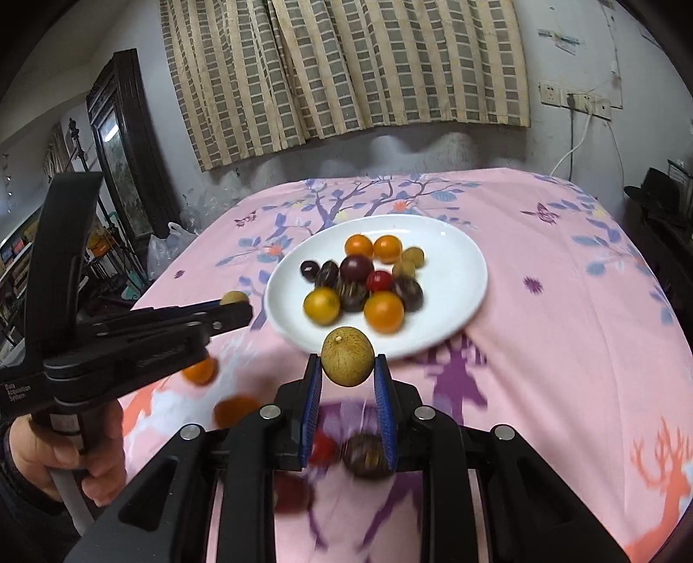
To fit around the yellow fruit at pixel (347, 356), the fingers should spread 2.5 cm.
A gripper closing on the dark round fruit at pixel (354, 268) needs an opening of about 3.3 cm.
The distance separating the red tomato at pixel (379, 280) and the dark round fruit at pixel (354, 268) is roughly 3.4 cm.
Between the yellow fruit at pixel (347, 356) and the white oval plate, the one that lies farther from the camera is the white oval plate.
